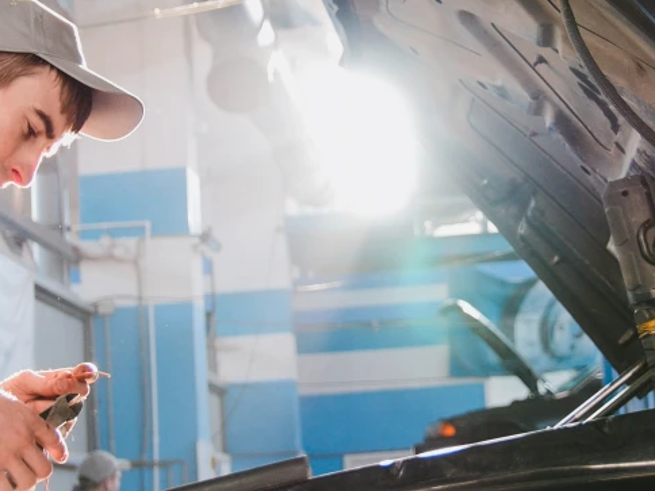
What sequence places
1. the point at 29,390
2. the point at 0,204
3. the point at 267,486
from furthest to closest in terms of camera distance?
the point at 0,204, the point at 29,390, the point at 267,486

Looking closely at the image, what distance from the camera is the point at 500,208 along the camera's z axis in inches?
101

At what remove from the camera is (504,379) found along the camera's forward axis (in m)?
11.2

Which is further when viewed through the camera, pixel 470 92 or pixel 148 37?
pixel 148 37

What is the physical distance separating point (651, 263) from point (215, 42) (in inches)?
275

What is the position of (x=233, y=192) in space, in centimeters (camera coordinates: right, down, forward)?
(-97, -55, 1203)

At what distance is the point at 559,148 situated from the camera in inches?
80.8

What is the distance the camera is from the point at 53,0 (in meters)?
7.83

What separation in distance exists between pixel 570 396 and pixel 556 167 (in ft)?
4.63

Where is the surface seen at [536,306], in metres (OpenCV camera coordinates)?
(1.91, 0.56, 10.37)

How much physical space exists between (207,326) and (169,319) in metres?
2.42

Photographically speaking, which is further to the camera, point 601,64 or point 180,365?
point 180,365

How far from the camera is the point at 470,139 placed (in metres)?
2.33

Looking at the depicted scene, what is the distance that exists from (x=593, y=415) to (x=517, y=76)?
0.65 metres

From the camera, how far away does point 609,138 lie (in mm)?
1811

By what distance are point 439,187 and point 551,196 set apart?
8.75 metres

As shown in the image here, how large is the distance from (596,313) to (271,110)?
25.1ft

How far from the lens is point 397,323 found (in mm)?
11337

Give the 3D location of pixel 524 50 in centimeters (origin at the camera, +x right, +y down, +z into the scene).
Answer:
(31, -31, 177)

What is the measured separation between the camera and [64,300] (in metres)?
7.89

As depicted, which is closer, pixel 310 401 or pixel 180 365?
pixel 180 365

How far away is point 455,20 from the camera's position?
1.84 meters

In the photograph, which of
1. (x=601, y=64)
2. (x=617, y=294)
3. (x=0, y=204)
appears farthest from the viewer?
(x=0, y=204)
